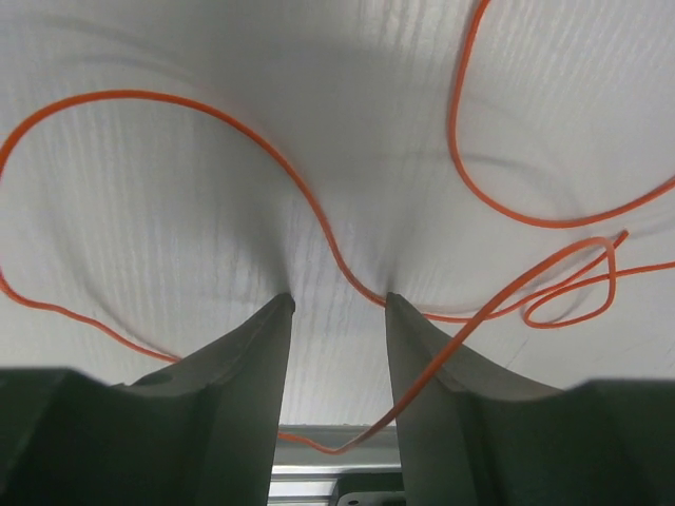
Depth comparison of point (449,396) and the white table located at (158,211): the farther is the white table located at (158,211).
Seen from the camera, point (375,100) lies at a depth of 112 mm.
Along the camera's viewing axis, point (38,149) is 111 mm out.
The photo places point (46,196) at a depth of 120 mm.
Measured point to point, the white table located at (158,211) and point (46,196) are 31 mm apart.
